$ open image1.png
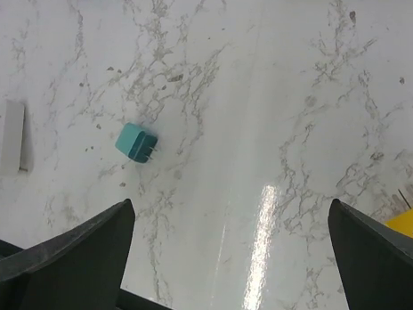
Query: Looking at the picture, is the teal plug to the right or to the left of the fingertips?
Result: Left.
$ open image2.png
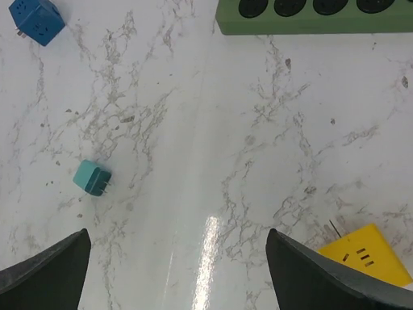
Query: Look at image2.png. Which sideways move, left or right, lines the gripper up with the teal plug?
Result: Left.
